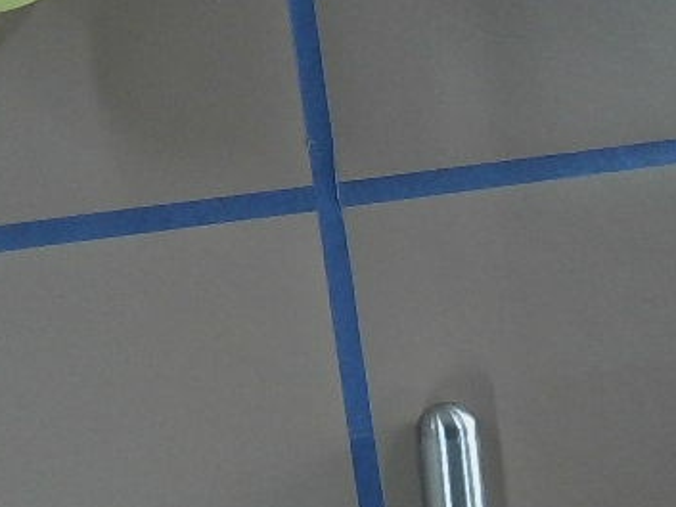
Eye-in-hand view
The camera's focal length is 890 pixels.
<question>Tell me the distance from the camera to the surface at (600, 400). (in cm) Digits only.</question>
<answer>34.4</answer>
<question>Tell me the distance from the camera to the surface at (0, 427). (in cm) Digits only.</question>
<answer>32.3</answer>
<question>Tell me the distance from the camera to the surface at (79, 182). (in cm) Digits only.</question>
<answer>33.1</answer>
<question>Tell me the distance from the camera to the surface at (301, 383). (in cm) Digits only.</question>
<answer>33.4</answer>
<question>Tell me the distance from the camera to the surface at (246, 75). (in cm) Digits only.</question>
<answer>34.0</answer>
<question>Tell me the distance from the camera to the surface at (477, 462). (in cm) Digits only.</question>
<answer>32.7</answer>
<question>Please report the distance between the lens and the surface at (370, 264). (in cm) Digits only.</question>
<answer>34.0</answer>
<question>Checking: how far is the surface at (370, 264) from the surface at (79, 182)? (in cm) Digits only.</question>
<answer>11.2</answer>
